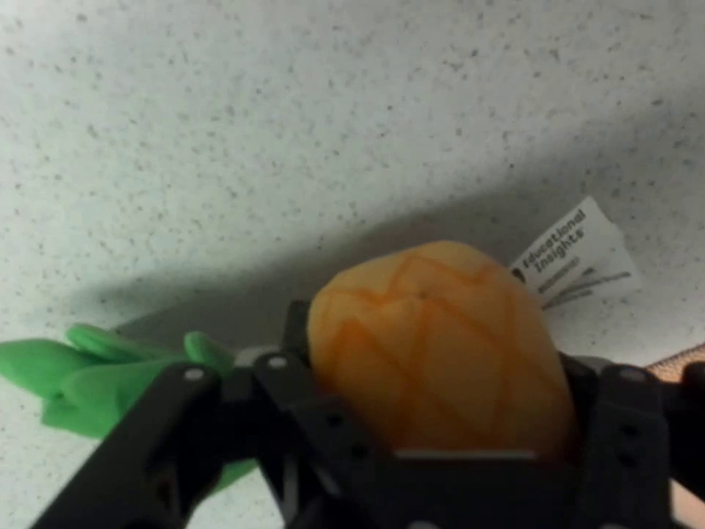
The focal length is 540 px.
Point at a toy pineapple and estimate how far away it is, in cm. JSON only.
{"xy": [443, 317], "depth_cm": 12.8}
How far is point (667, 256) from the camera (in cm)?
18.6
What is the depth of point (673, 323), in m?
0.203
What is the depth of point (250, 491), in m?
0.254
